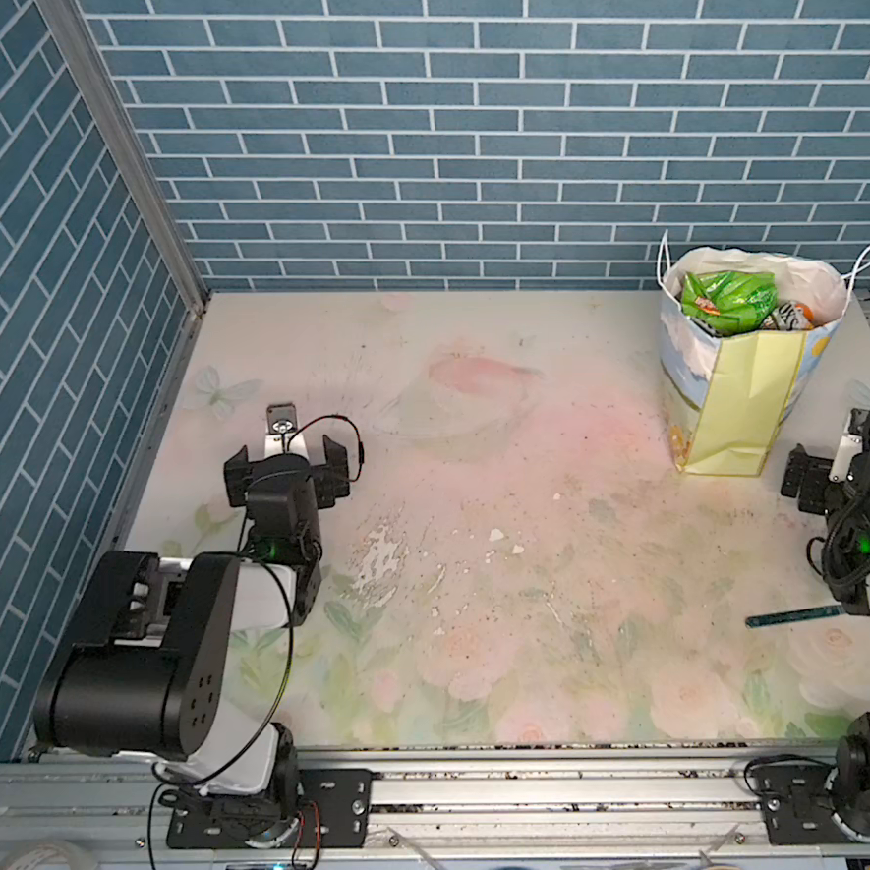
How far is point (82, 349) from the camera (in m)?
0.96
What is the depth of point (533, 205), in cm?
114.8
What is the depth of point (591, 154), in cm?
107.9
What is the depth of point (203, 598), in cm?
48.7
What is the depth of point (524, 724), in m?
0.81
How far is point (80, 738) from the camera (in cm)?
44.5
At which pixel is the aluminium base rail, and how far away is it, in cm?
(647, 813), 76.3 cm
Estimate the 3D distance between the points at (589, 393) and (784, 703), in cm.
48.9
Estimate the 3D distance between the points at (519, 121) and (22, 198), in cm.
63.0
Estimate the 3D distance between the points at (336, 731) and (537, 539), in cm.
32.6
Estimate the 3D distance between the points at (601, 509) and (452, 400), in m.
0.28
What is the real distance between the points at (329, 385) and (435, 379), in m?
0.17
